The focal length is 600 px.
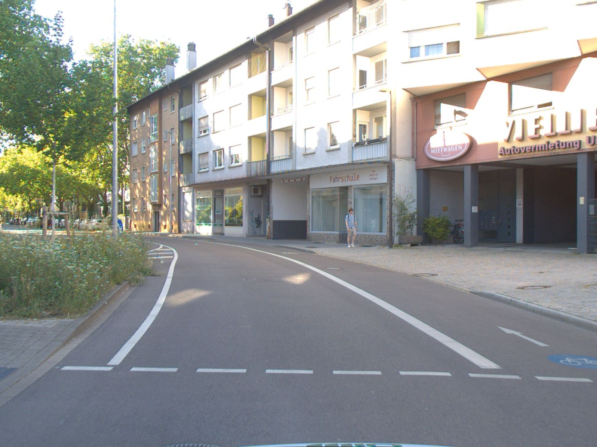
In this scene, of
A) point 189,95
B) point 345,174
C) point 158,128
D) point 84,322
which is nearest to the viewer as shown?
point 84,322

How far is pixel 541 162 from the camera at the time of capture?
26.6 meters

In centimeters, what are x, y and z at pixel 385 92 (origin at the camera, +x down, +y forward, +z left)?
(-610, 2930, -428)

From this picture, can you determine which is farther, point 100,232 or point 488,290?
point 100,232

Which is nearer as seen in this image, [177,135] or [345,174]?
[345,174]

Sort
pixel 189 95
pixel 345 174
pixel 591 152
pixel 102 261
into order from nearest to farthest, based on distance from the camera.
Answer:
1. pixel 102 261
2. pixel 591 152
3. pixel 345 174
4. pixel 189 95

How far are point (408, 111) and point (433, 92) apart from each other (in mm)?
1624

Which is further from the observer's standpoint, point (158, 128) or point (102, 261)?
point (158, 128)

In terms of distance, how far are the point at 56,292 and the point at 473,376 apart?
6165 millimetres

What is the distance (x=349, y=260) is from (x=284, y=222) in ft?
56.8

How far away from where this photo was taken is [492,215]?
30.3 metres

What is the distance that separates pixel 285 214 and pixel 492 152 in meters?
17.2

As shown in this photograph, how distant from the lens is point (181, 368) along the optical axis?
22.8 feet

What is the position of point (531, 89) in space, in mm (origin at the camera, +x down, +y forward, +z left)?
(-5106, 23660, -9318)

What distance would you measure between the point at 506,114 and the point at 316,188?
13321 millimetres

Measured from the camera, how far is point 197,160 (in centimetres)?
5059

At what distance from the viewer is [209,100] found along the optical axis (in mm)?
48237

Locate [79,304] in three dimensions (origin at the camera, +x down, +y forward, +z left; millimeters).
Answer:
(1115, 8784, 3142)

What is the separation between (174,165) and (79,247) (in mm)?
43675

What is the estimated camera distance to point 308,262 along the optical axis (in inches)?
826

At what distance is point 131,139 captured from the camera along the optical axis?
6661 cm

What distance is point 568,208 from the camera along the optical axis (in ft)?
98.1

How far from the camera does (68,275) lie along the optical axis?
9.82 metres
